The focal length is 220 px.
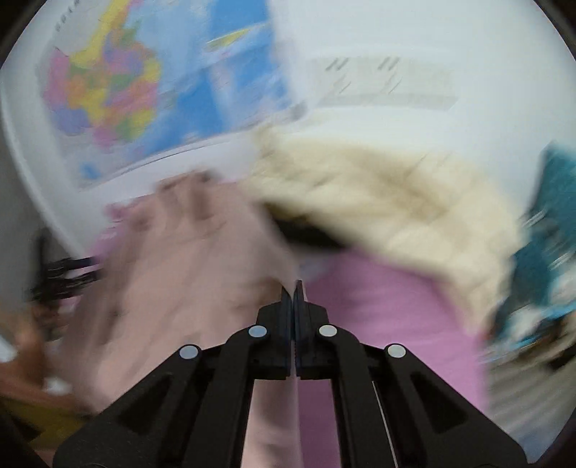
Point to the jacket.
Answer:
(173, 270)

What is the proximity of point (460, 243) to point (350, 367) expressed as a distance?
22.0 cm

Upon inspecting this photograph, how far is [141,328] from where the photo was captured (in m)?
0.266

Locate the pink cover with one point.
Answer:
(378,306)

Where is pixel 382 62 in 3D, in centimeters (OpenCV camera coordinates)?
(14.2, -26.8, 23.8)

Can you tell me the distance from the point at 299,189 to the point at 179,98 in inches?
11.83

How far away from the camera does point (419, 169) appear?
229 mm

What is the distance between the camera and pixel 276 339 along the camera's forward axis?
0.080 m

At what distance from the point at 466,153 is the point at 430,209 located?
238mm

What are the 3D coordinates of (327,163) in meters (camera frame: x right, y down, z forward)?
(0.050, -0.096, 0.278)

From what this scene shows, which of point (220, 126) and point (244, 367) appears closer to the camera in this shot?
point (244, 367)

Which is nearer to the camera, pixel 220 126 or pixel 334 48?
pixel 334 48

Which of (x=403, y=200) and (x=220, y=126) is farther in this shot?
(x=220, y=126)

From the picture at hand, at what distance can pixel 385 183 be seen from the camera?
243 millimetres

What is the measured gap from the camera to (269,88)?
31.8 cm

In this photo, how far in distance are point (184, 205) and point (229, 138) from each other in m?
0.179

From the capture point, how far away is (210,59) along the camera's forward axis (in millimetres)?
271

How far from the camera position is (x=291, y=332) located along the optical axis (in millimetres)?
86

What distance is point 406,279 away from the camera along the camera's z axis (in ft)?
0.915
